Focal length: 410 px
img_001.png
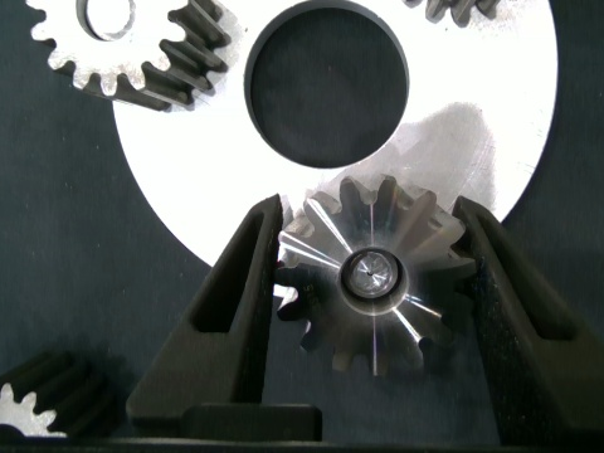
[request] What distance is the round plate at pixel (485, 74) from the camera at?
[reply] Roughly 4.5 inches
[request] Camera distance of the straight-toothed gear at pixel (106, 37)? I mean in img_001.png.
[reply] Roughly 4.1 inches
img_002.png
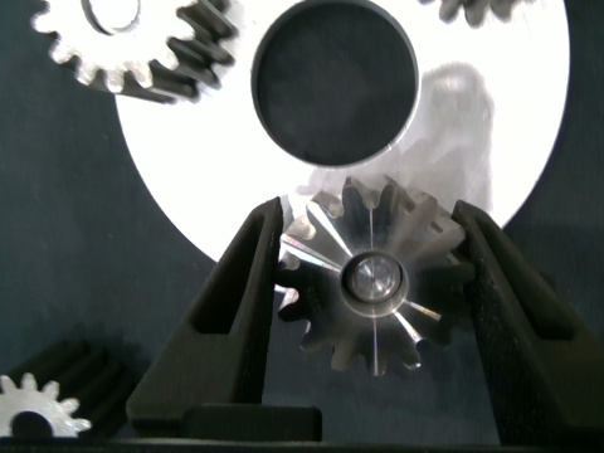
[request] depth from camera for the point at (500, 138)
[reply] Roughly 4.8 inches
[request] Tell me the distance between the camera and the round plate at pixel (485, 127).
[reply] Roughly 4.8 inches
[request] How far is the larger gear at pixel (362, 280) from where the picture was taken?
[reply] Roughly 4.1 inches
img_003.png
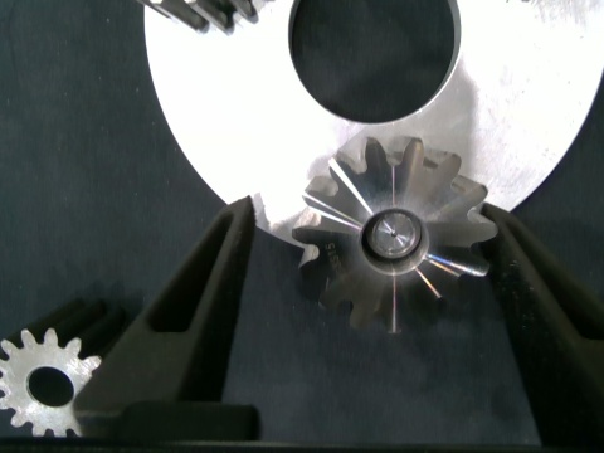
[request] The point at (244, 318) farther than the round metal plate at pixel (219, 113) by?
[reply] Roughly 0.8 inches
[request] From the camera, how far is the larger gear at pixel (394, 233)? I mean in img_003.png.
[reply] Roughly 4.1 inches
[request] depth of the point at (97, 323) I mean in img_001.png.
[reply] Roughly 5.8 inches
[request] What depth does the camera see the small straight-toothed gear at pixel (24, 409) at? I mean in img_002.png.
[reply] Roughly 5.5 inches
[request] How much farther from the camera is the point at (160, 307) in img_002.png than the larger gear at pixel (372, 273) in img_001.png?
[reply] 1.9 inches
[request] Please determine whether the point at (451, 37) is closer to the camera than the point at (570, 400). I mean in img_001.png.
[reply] No
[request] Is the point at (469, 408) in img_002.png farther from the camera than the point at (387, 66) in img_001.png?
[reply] Yes
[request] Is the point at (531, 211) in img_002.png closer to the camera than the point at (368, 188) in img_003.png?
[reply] No
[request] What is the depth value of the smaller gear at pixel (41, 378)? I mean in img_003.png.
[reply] Roughly 5.5 inches
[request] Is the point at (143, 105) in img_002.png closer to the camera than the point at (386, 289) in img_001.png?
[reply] No
